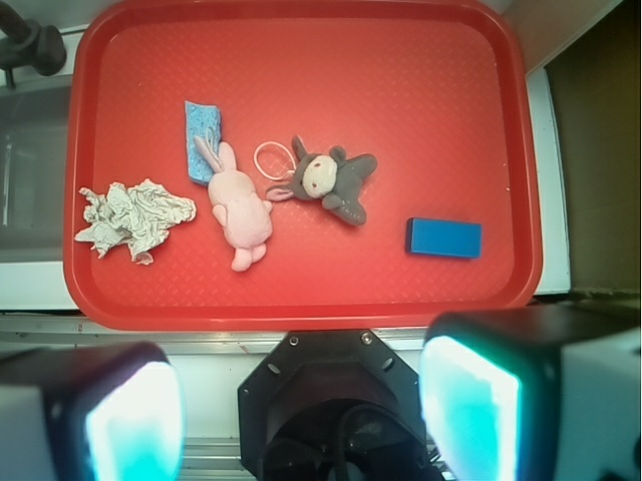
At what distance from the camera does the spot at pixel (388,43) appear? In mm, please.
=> It's 306 mm away.
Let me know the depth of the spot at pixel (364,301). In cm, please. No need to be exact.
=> 29 cm.
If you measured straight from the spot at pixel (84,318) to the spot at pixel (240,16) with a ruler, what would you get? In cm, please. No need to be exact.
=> Just about 32 cm.
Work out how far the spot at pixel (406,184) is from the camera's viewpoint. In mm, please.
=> Roughly 298 mm.
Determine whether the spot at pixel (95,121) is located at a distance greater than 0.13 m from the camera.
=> yes
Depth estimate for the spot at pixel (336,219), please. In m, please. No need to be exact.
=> It's roughly 0.30 m from the lens.
